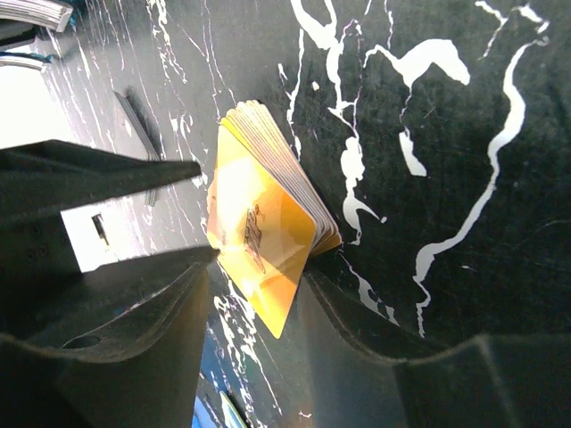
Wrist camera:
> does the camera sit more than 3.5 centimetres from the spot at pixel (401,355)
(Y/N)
Y
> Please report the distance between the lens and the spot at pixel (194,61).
15.6 centimetres
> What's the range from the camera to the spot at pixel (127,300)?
15.1 centimetres
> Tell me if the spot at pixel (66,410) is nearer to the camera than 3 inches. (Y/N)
Y
